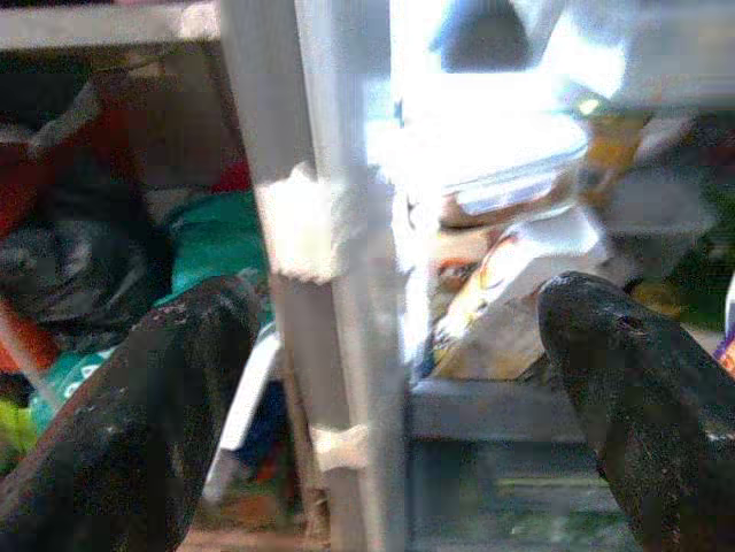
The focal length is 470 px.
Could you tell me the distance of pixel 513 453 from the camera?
0.481 m

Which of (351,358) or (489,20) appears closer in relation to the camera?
(351,358)

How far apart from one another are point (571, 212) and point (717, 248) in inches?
4.86

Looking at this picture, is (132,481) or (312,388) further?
(312,388)

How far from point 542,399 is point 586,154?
0.221m

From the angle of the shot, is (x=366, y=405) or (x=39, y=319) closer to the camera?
(x=366, y=405)

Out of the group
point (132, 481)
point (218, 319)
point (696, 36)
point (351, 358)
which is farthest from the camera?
point (696, 36)

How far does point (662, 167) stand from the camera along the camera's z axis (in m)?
0.445

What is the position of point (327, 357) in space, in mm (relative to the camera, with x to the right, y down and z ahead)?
(-20, 39, 216)

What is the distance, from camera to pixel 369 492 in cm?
29.2

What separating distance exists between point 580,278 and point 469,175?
0.256 metres

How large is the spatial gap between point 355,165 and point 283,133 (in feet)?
0.108

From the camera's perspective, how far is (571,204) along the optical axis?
0.363 m

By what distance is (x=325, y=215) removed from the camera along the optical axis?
0.167 metres

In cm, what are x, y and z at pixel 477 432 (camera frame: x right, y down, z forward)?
(10.9, 16.2, 47.0)

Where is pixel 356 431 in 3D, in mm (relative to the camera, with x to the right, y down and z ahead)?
(-8, 86, 250)

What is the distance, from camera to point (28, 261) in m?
0.420

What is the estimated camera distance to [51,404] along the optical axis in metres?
0.404

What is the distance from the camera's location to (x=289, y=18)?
0.132 m

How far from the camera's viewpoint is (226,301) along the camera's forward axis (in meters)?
0.083

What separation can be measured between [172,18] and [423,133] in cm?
17.8

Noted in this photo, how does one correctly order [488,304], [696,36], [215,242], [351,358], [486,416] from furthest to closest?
[215,242]
[486,416]
[488,304]
[696,36]
[351,358]

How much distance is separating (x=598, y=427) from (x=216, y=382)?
6.5 centimetres
